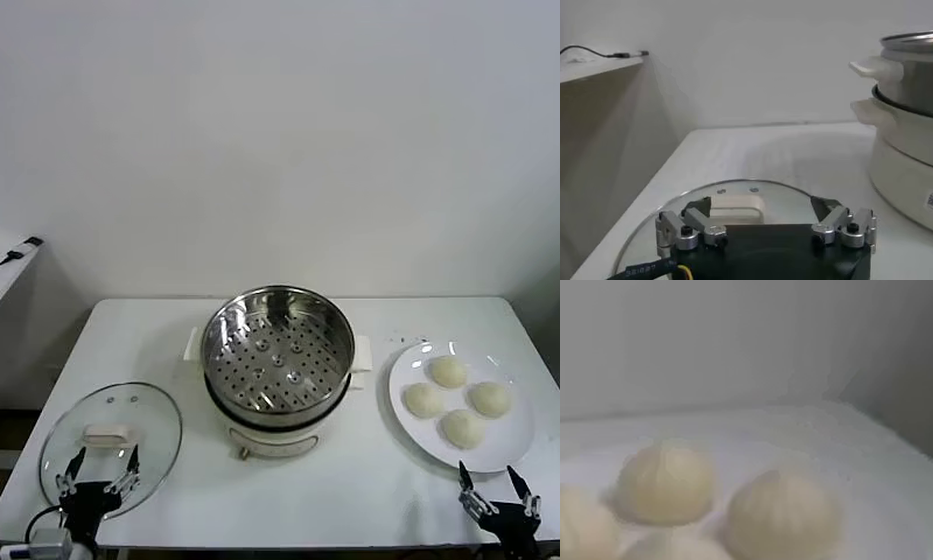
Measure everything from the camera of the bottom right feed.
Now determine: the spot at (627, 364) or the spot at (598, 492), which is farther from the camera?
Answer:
spot at (627, 364)
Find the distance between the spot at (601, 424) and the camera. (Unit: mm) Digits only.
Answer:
681
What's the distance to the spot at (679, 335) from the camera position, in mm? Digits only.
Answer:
677
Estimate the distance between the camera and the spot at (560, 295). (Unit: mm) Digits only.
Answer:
630
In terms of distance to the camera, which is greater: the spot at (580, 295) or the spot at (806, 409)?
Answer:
spot at (806, 409)
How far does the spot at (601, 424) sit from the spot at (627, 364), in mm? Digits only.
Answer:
76
